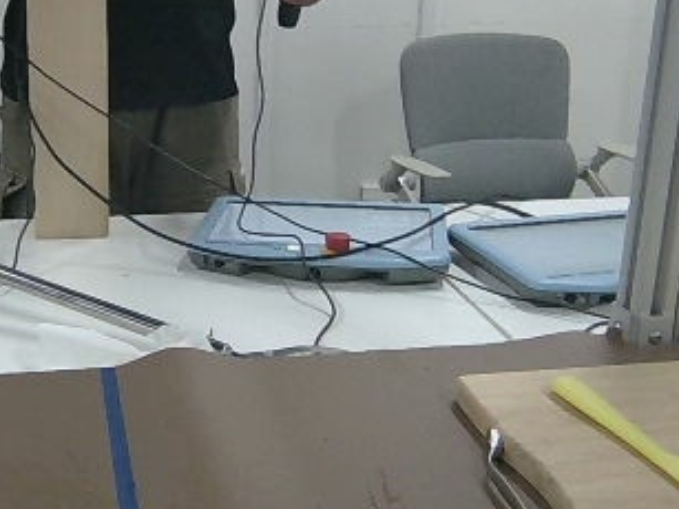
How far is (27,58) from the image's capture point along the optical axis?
130.3cm

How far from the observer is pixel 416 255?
1.172 meters

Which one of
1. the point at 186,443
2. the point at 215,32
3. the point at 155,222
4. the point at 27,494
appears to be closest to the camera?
the point at 27,494

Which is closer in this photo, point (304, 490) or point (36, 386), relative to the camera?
point (304, 490)

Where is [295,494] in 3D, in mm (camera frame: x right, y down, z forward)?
(-24, 127, 556)

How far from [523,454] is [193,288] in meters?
0.597

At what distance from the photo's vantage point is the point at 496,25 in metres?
2.794

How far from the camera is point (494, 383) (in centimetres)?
66.1

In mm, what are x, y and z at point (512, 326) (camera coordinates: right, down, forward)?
(171, 71, 1071)

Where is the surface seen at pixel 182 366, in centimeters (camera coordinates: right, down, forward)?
(-10.5, 7.5, 69.0)

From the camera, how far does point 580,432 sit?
0.606 meters

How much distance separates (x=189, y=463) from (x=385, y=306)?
546 mm

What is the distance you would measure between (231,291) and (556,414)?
0.553 m

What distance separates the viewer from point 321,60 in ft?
8.840

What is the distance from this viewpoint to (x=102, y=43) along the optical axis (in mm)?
1209

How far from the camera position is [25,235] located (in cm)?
126.6

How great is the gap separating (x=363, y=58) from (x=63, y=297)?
6.127ft

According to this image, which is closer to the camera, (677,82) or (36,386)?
(36,386)

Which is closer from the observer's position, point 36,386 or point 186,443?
point 186,443

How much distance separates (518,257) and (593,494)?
2.163ft

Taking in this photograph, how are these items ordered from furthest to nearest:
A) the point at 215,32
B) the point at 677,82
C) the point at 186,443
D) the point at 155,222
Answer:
the point at 215,32 → the point at 155,222 → the point at 677,82 → the point at 186,443

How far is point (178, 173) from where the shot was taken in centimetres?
164.8

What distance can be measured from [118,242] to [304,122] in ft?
5.011
